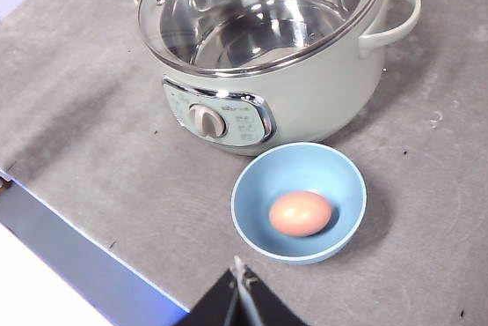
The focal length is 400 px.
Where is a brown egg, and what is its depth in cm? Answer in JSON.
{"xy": [301, 213], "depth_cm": 36.5}
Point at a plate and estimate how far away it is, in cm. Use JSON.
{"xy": [250, 180], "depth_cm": 38.2}
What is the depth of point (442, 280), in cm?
34.2
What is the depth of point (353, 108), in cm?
40.1
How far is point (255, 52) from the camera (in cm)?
50.0
